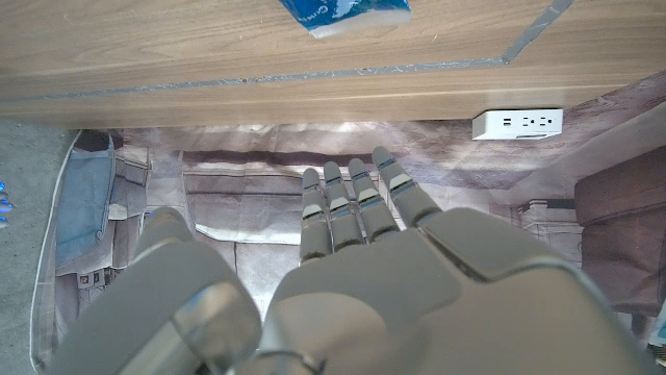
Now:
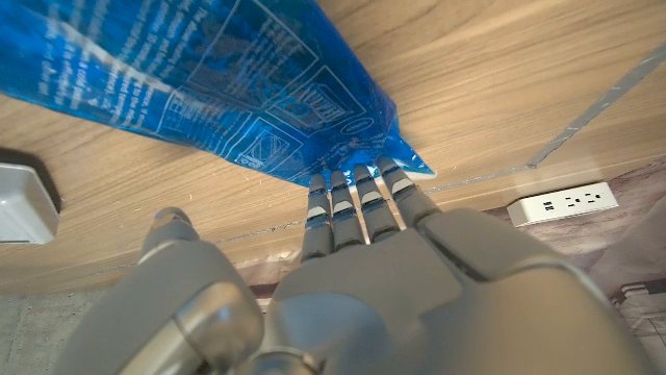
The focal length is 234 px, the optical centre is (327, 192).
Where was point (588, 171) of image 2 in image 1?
[553, 89]
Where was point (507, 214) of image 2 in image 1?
[471, 126]
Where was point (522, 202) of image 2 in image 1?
[487, 115]
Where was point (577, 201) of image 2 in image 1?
[531, 122]
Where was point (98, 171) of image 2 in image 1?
out of view
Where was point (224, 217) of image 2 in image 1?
[189, 40]
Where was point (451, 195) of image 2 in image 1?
[425, 83]
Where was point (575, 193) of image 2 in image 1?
[534, 114]
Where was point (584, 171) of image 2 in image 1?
[550, 87]
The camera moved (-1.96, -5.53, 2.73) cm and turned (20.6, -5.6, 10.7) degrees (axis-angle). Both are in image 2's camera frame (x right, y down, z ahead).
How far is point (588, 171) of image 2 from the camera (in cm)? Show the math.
Match in image 1: (553, 89)
Lens distortion: small, but non-square pixels can throw off triangulation
Depth ≈ 35.8 cm
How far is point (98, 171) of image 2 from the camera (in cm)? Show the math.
Match in image 1: out of view, so can't triangulate
Depth ≈ 17.0 cm
